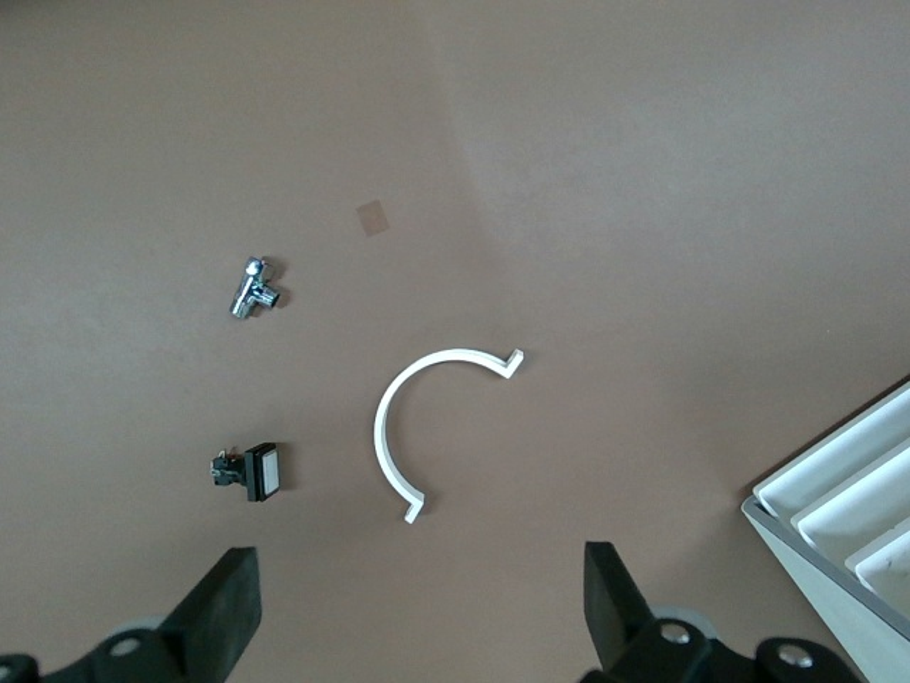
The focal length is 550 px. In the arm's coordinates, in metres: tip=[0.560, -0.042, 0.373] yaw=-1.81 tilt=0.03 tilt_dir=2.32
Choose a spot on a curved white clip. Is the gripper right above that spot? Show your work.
Curved white clip: at (504, 369)
Going straight down, the gripper lands at: (456, 367)
Offset right in the image: about 0.046 m
Offset up in the image: about 0.001 m
Image right, in the arm's axes = (cos(yaw), sin(yaw)) = (cos(-1.81), sin(-1.81)) = (-0.237, -0.972)
Image up, in the arm's axes = (-sin(yaw), cos(yaw)) = (0.972, -0.237)
Move = offset right * image right + offset up * image up = 0.046 * (-0.237, -0.972) + 0.001 * (0.972, -0.237) = (-0.010, -0.045) m
Goal = tip + move = (0.560, -0.042) + (-0.010, -0.045) = (0.550, -0.087) m
Length of the move = sqrt((-0.010)^2 + (-0.045)^2) = 0.046 m
Lined up (within 0.02 m)? 0.046 >= 0.02, so no
